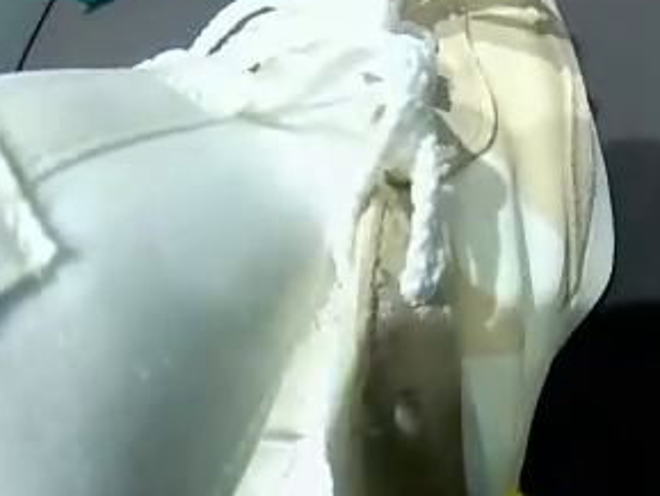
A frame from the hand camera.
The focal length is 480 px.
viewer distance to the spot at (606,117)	5.4 inches
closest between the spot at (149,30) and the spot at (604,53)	The spot at (604,53)
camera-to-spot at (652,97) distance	5.1 inches
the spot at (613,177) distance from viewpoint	5.3 inches
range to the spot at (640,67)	5.3 inches
